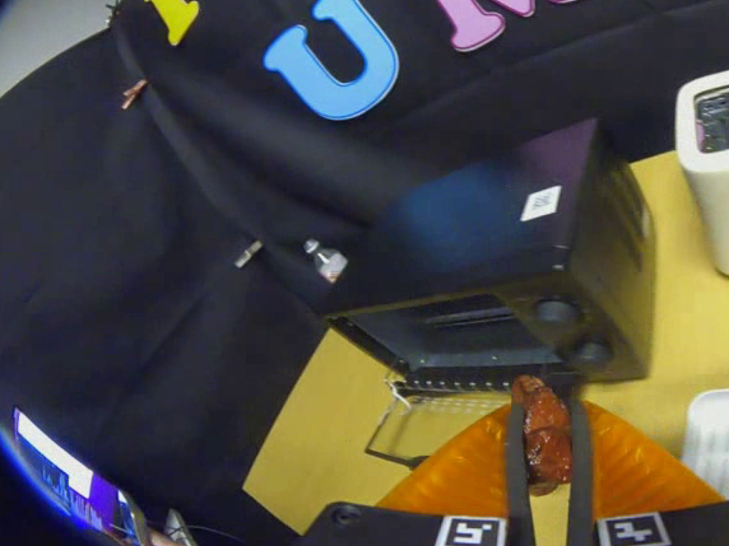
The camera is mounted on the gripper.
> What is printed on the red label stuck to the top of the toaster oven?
The label is white, not red.
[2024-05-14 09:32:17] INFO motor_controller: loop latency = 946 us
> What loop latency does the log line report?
The log line reports a loop latency of 946 us.
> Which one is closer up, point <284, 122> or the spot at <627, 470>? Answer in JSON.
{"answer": "spot at <627, 470>"}
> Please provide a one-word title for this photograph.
Gripping
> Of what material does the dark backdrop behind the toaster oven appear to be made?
Fabric
